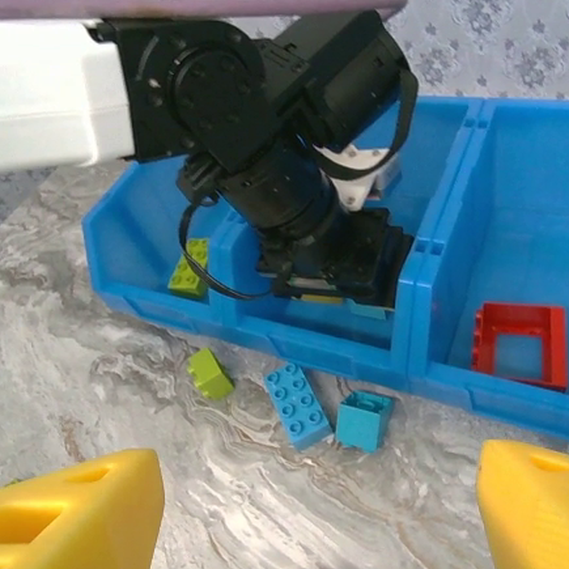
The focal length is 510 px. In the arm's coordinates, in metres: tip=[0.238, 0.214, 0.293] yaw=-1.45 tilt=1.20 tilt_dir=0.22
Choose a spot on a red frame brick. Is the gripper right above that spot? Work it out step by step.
Red frame brick: pixel (523, 343)
Spot straight below the gripper: below the picture
Gap right in the picture ≈ 0.099 m
Gap up in the picture ≈ 0.190 m
Picture right, in the arm's axes = (cos(yaw), sin(yaw)) = (cos(-1.45), sin(-1.45)) = (0.121, -0.993)
Picture up, in the arm's axes = (-sin(yaw), cos(yaw)) = (0.993, 0.121)
Move = gap right × picture right + gap up × picture up = 0.099 × (0.121, -0.993) + 0.190 × (0.993, 0.121) = (0.201, -0.075) m
New position = tip + move = (0.238, 0.214) + (0.201, -0.075) = (0.439, 0.139) m
Distance to move = √(0.201² + (-0.075)²) = 0.215 m
Lined up (within 0.02 m)? 0.215 ≥ 0.02, so no
